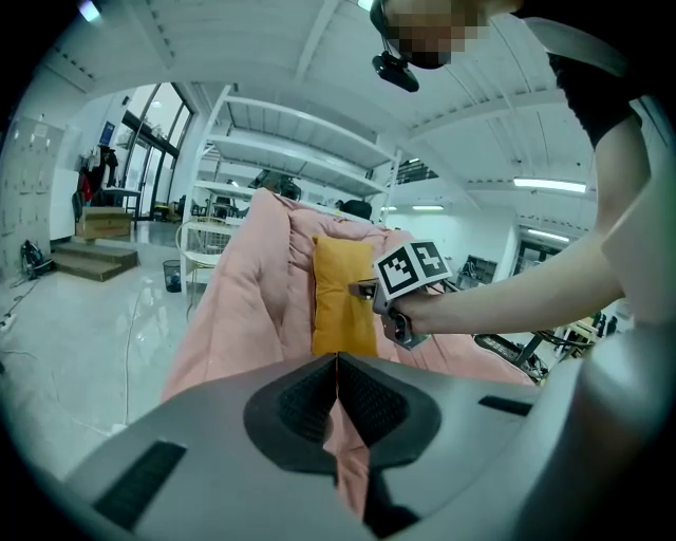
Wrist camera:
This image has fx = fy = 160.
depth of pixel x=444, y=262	20 cm
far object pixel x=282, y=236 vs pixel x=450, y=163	pixel x=450, y=163
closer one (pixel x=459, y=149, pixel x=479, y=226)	pixel x=459, y=149
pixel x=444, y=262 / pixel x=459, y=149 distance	353 cm
